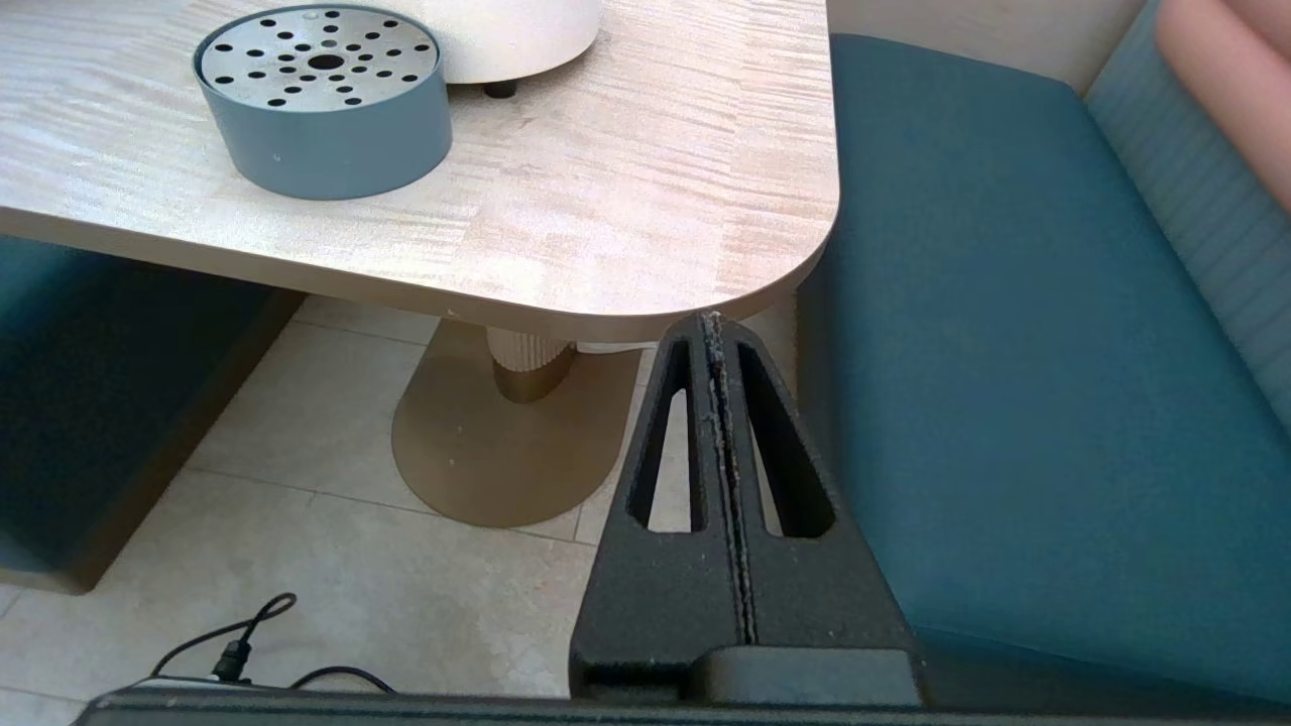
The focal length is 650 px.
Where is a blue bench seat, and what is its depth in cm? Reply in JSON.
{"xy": [1010, 353], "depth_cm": 76.5}
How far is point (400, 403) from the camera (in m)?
1.112
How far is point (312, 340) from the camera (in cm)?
117.7
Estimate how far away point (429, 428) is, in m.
1.092
